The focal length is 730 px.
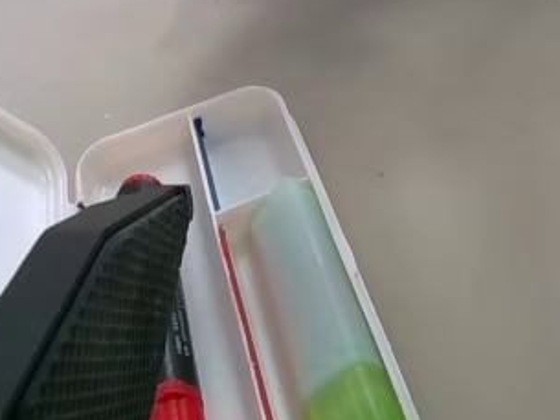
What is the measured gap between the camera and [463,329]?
8.77 inches

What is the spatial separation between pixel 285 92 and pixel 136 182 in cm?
7.9

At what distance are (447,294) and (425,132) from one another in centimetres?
7.6

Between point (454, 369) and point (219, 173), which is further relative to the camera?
point (219, 173)

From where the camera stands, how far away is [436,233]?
0.249 metres

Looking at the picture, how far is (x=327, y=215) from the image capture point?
25.0 cm

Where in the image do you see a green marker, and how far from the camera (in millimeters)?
(338, 382), 207 millimeters

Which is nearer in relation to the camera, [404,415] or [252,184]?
[404,415]

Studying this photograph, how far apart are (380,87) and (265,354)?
131 millimetres

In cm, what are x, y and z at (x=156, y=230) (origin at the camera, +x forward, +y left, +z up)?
(9.2, 1.5, -0.2)

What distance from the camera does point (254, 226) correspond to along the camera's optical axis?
0.855 ft

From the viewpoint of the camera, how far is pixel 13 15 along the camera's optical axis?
1.408ft

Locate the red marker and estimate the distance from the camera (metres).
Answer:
(173, 408), 0.219 metres

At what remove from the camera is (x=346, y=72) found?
320mm

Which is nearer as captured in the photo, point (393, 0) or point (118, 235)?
point (118, 235)

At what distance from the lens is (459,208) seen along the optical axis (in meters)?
0.253

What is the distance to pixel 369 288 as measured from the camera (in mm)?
242

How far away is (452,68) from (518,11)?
4.7cm

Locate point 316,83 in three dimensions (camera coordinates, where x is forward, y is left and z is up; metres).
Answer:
(0.321, -0.017, 0.056)
